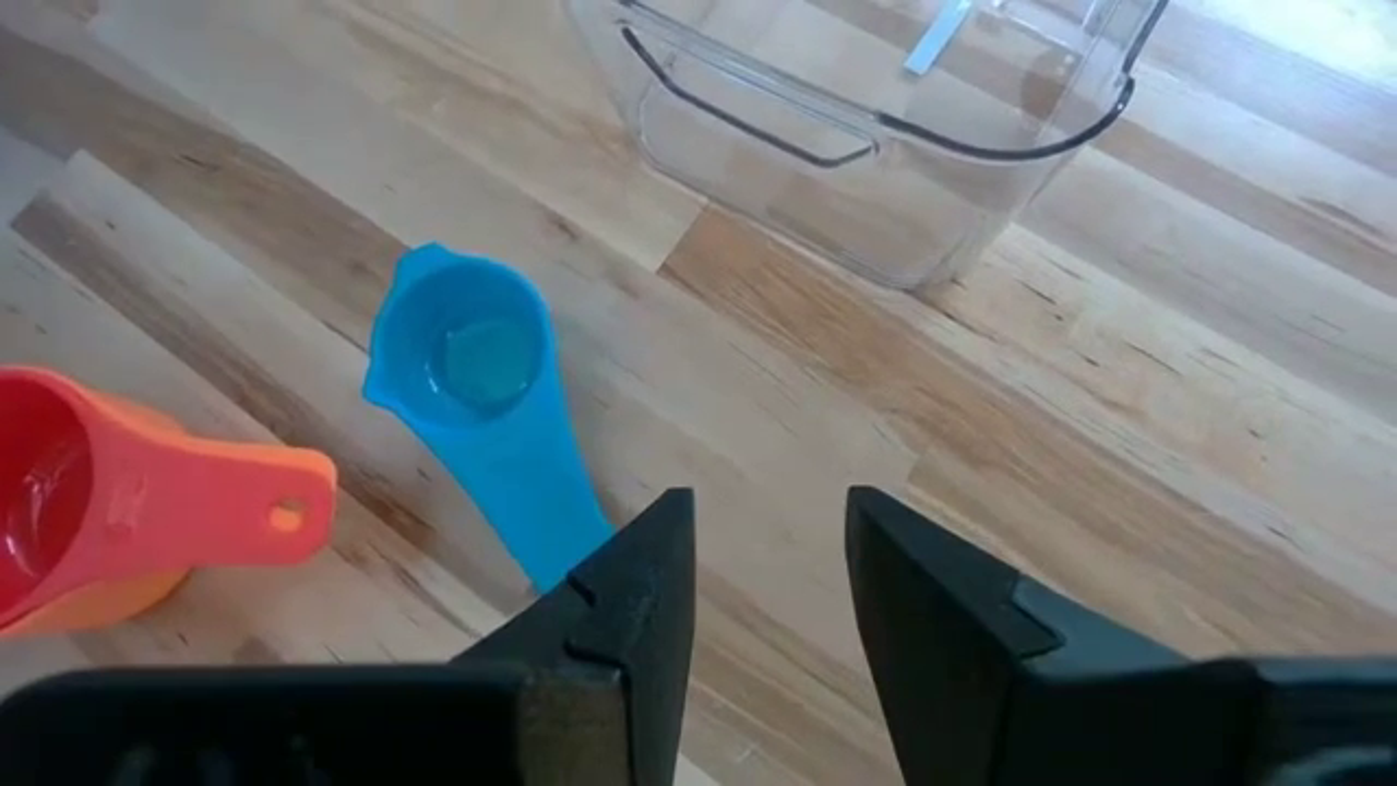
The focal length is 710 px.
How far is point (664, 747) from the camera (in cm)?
7.7
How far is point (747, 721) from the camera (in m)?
0.229
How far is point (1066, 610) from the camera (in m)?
0.066
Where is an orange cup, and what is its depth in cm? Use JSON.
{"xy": [138, 503], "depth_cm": 20.6}
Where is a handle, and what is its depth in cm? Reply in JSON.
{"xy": [826, 162], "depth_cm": 19.3}
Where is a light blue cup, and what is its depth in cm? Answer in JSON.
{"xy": [463, 350], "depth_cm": 25.6}
